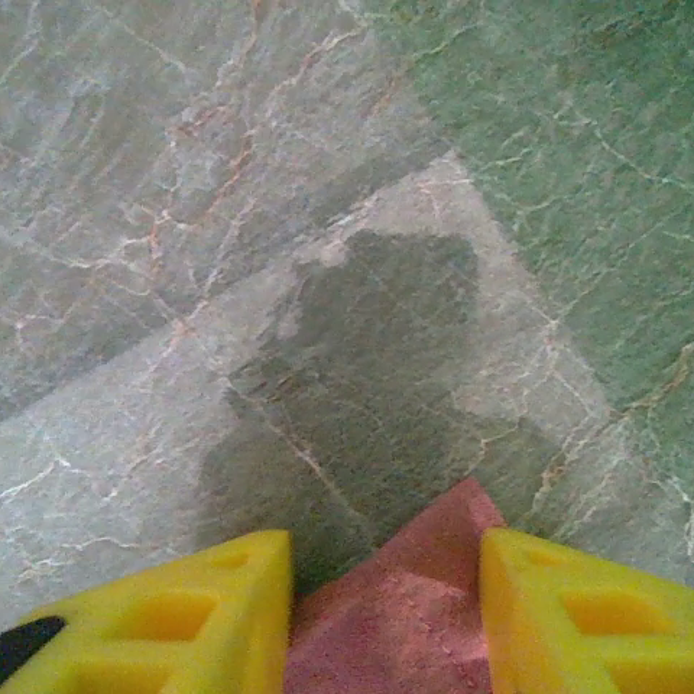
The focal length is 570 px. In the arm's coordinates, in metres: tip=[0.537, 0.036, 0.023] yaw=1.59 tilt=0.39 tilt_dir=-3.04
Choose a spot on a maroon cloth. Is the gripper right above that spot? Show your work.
Maroon cloth: pixel (393, 628)
Spot straight below the gripper: (387, 552)
Gap right in the picture ≈ 0.001 m
Gap up in the picture ≈ -0.013 m
Picture right, in the arm's axes = (cos(yaw), sin(yaw)) = (cos(1.59), sin(1.59)) = (-0.019, 1.000)
Picture up, in the arm's axes = (-sin(yaw), cos(yaw)) = (-1.000, -0.019)
Move = gap right · picture right + gap up · picture up = 0.001 · (-0.019, 1.000) + (-0.013) · (-1.000, -0.019) = (0.013, 0.001) m
New position = tip + move = (0.537, 0.036) + (0.013, 0.001) = (0.550, 0.037) m
Length of the move = √(0.013² + 0.001²) = 0.013 m
Lined up (within 0.02 m)? 0.013 < 0.02, so yes
